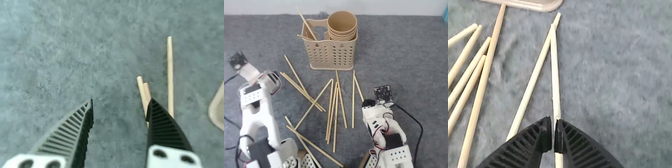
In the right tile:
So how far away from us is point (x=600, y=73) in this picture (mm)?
191 millimetres
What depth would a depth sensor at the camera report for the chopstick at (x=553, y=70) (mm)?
191 millimetres
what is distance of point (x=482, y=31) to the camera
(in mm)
216 millimetres
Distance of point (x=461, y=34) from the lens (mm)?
214 millimetres
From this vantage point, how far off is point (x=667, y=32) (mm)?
205 millimetres
